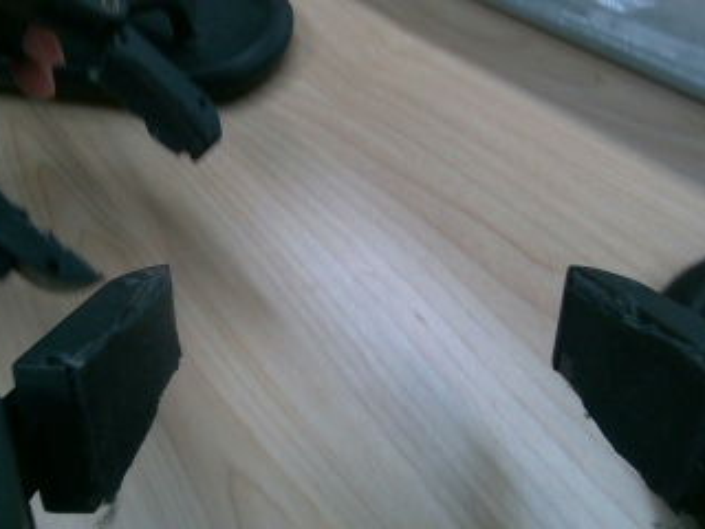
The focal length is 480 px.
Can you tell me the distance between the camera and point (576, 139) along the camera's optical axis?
205mm

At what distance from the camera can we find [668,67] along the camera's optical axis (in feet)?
0.697

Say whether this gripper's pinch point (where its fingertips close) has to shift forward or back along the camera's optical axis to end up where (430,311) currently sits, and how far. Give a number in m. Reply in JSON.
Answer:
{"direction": "forward", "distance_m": 0.058}

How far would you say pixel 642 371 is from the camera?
73mm

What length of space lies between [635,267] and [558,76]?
0.342ft

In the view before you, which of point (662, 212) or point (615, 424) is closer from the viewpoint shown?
point (615, 424)

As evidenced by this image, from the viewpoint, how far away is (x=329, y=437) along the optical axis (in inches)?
5.95

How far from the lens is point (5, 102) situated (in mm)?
265

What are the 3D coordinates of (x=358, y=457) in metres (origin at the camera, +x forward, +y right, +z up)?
(0.147, 0.002, -0.059)

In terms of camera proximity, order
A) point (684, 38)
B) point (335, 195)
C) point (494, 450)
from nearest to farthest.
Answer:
1. point (494, 450)
2. point (335, 195)
3. point (684, 38)

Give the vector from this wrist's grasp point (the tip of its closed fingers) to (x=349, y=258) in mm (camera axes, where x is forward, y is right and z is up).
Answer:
(73, -4, 9)

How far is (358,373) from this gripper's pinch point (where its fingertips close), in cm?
5.7

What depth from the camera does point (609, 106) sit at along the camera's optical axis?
0.213 meters

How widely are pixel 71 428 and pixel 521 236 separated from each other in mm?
161

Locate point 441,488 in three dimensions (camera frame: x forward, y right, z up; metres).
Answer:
(0.141, 0.026, -0.065)

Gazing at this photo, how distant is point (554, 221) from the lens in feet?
0.608

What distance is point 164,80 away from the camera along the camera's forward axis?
0.454 feet

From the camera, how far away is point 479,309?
0.555ft

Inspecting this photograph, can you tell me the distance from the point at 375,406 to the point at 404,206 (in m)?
0.082

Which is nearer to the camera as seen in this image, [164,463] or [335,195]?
[164,463]

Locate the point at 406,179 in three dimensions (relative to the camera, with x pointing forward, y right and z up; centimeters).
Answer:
(20.3, 2.2, 3.6)

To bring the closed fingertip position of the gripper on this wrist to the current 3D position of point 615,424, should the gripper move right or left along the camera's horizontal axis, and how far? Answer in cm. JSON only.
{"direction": "right", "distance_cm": 4.0}

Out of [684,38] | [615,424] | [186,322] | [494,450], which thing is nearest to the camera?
[615,424]

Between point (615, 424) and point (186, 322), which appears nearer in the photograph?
point (615, 424)

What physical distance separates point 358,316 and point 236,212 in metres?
0.073

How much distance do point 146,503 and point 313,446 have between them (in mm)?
55
